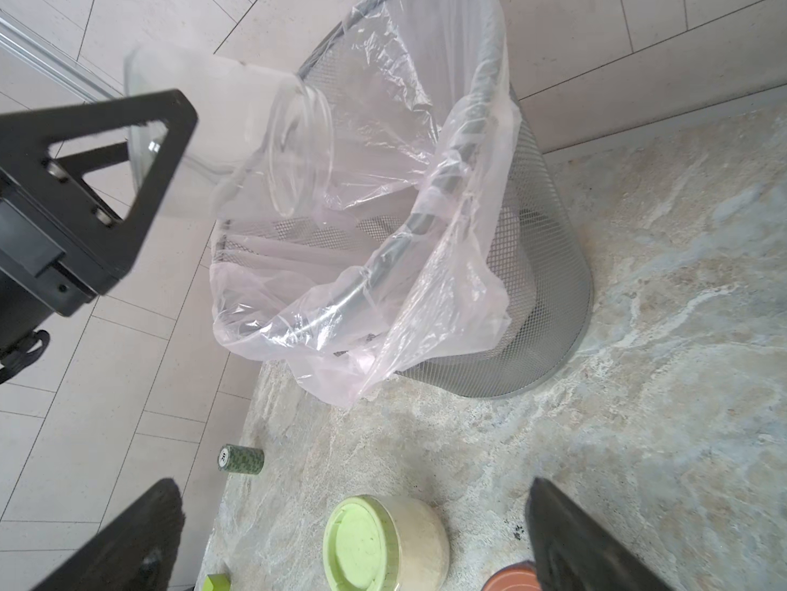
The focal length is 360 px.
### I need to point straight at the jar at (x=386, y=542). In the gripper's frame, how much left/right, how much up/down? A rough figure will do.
Right 3 centimetres; down 23 centimetres.

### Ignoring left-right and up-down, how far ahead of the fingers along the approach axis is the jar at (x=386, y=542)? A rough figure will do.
~12 centimetres.

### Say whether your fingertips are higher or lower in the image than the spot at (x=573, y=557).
Higher.

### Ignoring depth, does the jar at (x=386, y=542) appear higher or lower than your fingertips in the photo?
Lower.

